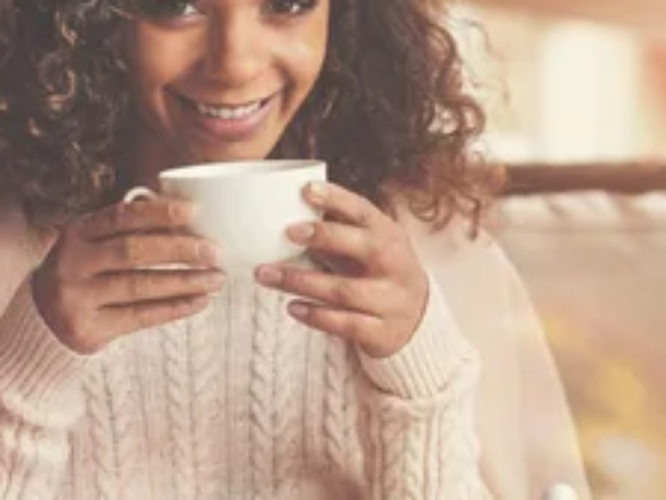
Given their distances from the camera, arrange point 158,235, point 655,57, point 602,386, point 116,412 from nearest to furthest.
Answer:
point 158,235 → point 116,412 → point 602,386 → point 655,57

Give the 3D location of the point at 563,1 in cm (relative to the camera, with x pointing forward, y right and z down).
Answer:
(442, 37, -40)

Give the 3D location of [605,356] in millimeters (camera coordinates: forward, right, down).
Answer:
(2459, 240, 94)

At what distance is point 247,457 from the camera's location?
206 cm

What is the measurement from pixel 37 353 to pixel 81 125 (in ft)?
0.90

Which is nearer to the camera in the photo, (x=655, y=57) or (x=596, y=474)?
(x=596, y=474)

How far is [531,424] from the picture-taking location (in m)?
2.23

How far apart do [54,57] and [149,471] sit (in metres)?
0.32

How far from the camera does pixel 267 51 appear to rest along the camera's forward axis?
203cm

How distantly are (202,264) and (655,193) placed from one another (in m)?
0.96

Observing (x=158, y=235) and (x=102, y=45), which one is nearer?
(x=158, y=235)

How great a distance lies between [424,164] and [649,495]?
1.48ft

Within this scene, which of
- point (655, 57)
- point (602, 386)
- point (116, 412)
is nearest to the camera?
point (116, 412)

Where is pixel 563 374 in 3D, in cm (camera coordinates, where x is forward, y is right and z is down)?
(246, 20, 11)

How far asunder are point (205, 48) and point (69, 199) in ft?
0.54

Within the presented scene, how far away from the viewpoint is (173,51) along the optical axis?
203 cm

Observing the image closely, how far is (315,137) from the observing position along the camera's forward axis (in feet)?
7.25

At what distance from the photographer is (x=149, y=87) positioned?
2.04 m

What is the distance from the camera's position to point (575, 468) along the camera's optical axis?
2.23m

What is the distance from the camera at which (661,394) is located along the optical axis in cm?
247

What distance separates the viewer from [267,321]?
208cm

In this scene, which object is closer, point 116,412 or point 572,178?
point 116,412

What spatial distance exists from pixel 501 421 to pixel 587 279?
0.33 metres
